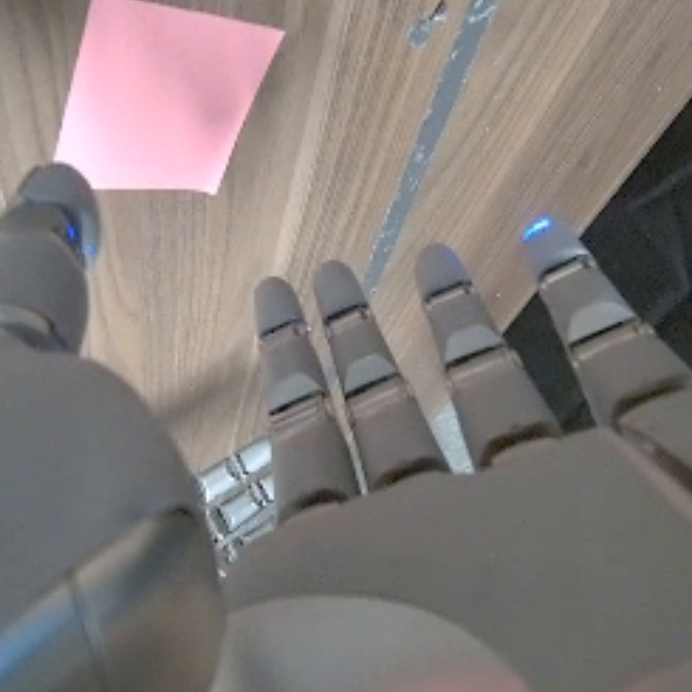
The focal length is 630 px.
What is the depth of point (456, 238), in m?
0.456
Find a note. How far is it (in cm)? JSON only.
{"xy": [168, 94], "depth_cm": 23.7}
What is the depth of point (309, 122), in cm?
28.6
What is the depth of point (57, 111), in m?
0.220
